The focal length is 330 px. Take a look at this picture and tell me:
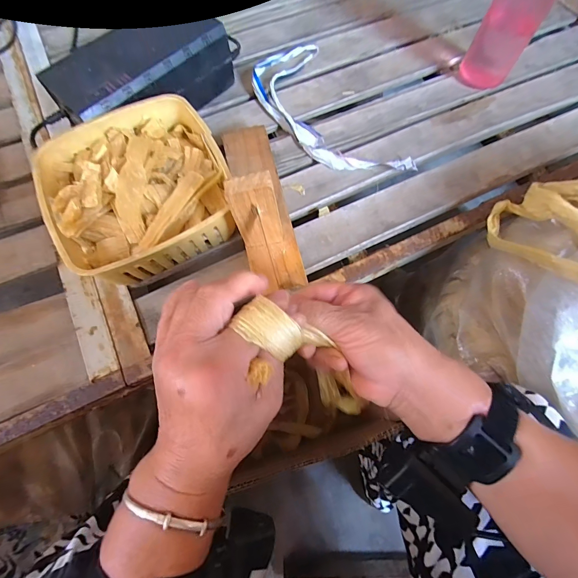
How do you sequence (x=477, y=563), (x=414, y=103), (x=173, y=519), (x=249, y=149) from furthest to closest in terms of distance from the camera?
(x=414, y=103) > (x=249, y=149) > (x=477, y=563) > (x=173, y=519)

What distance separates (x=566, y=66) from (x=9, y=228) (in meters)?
0.832

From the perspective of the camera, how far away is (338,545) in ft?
1.971

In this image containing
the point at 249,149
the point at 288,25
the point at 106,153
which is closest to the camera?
the point at 106,153

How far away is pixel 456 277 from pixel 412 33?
0.404m

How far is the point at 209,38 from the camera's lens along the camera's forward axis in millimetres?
416

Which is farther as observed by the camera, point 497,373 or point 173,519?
point 497,373

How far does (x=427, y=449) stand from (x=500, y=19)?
532mm

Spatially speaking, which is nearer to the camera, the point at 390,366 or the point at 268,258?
the point at 390,366

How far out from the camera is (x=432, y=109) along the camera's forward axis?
0.480 metres

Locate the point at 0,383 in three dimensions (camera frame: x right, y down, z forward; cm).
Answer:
(-30.6, 10.0, 35.1)

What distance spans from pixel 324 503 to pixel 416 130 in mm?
652

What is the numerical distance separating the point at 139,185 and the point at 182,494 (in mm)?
288

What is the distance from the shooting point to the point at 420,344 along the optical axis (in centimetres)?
23.1

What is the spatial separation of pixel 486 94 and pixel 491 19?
0.089 metres

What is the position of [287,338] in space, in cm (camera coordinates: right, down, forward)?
(-0.1, 3.0, 20.0)

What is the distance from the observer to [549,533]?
210mm

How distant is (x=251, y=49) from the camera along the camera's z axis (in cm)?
52.6

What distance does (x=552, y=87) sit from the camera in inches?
19.30

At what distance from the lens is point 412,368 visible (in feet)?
0.736

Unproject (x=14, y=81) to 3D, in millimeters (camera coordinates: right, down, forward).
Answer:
(-411, -310, 497)

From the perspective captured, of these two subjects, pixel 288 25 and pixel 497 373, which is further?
pixel 288 25

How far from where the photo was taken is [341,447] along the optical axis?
1.895 feet
